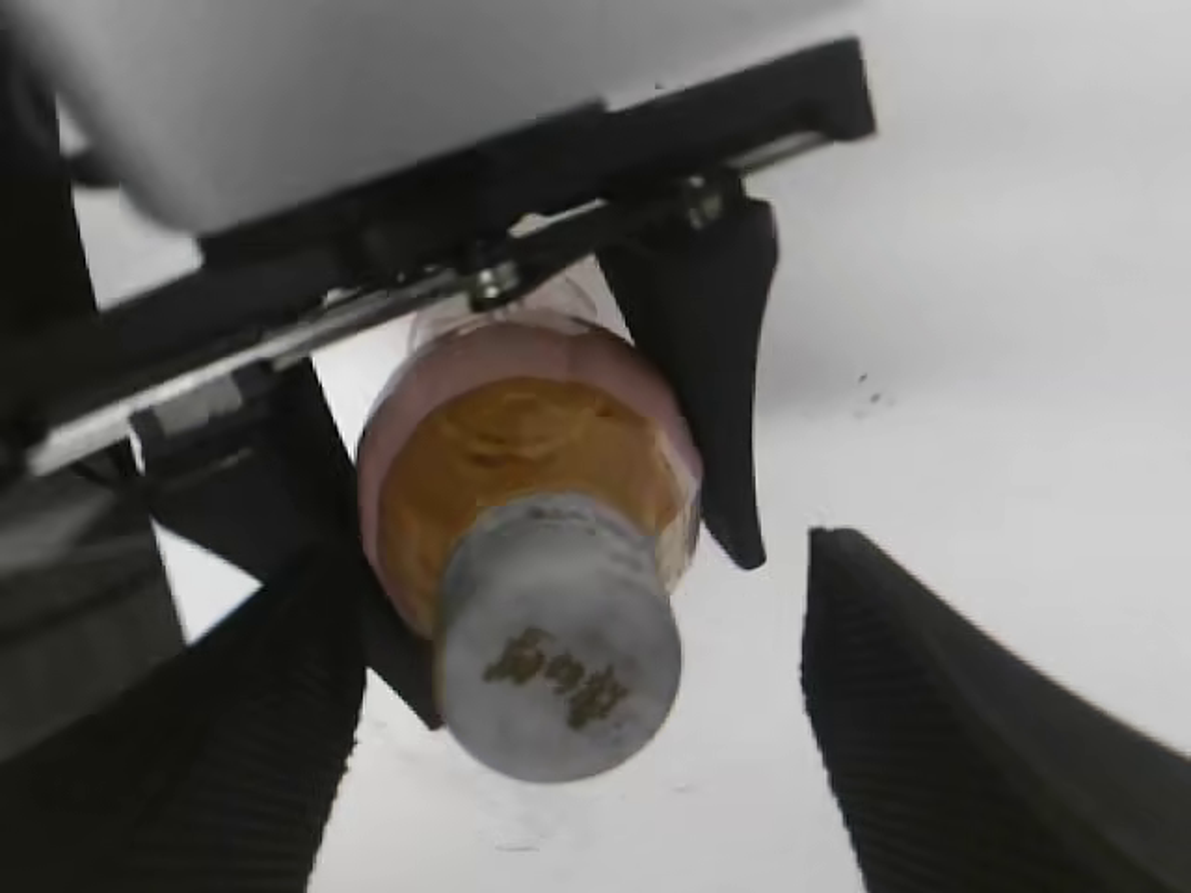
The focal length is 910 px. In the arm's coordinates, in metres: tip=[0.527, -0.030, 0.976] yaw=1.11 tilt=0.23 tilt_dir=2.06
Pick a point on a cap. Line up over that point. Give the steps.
Cap: at (559, 642)
Where the gripper would land: (590, 603)
Gap right in the picture ≈ -0.007 m
Gap up in the picture ≈ 0.010 m, ignoring height (the point only appears below the landing spot because of the viewpoint)
Picture right, in the arm's axes = (cos(yaw), sin(yaw)) = (cos(1.11), sin(1.11)) = (0.445, 0.896)
Picture up, in the arm's axes = (-sin(yaw), cos(yaw)) = (-0.896, 0.445)
Move = gap right × picture right + gap up × picture up = -0.007 × (0.445, 0.896) + 0.010 × (-0.896, 0.445) = (-0.012, -0.002) m
Goal = tip + move = (0.527, -0.030) + (-0.012, -0.002) = (0.515, -0.032) m
Distance to move = √((-0.012)² + (-0.002)²) = 0.012 m
Lined up already (within 0.02 m)? 0.012 < 0.02, so yes
